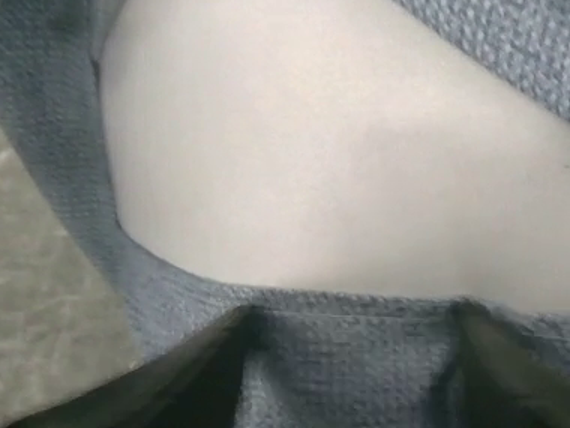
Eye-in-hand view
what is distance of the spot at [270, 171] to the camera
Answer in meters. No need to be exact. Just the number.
0.15
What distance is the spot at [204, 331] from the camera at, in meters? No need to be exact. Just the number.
0.13
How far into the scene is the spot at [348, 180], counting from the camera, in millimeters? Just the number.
143
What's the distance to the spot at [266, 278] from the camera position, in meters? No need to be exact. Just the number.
0.15
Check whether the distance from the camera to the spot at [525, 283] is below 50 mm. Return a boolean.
false
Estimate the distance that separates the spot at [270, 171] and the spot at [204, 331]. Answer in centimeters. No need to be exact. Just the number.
5
